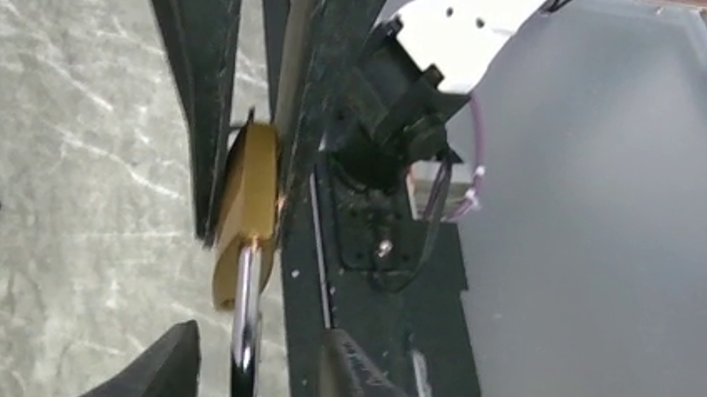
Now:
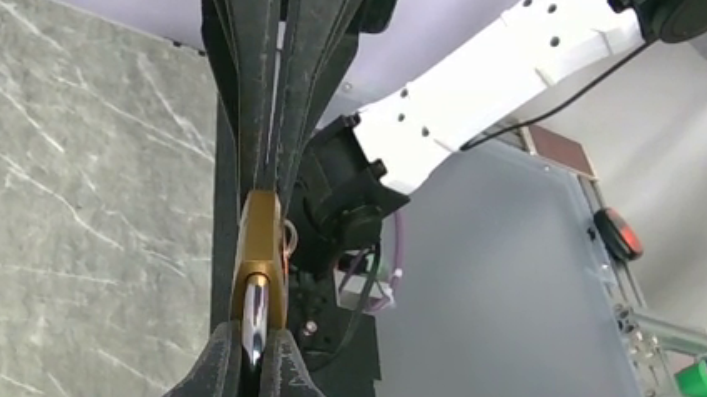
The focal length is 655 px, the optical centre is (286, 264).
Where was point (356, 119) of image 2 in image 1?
[397, 24]
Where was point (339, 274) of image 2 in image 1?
[412, 184]
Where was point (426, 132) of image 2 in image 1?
[480, 23]
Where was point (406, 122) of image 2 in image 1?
[455, 16]
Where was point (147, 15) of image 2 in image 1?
out of view
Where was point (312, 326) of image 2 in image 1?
[387, 245]
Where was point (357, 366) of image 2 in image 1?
[441, 279]
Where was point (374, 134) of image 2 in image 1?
[420, 37]
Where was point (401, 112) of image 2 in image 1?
[448, 6]
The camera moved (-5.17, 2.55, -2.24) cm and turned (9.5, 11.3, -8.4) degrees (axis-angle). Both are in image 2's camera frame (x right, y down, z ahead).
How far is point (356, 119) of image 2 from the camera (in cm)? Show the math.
In image 1: (397, 24)
Lens distortion: small
With the camera's turn undone = (397, 24) rotated by (-9.5, -11.3, 8.4) degrees = (289, 152)
Disparity in x = 289 - 356 = -67 px
Pixels from centre = 289 - 286 = 3 px
Depth = (focal length * move right - pixels from centre * move ahead) / disparity = (655 * (-5.17) - 3 * (-2.24)) / (-67) = (-3386.35 - (-6.72)) / (-67) = -3379.63 / (-67) = 50.4 cm
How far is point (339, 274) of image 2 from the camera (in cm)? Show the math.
In image 1: (412, 184)
Lens distortion: small
With the camera's turn undone = (412, 184) rotated by (-9.5, -11.3, 8.4) degrees = (283, 303)
Disparity in x = 283 - 339 = -56 px
Pixels from centre = 283 - 286 = -3 px
Depth = (focal length * move right - pixels from centre * move ahead) / disparity = (655 * (-5.17) - (-3) * (-2.24)) / (-56) = (-3386.35 - 6.72) / (-56) = -3393.07 / (-56) = 60.6 cm
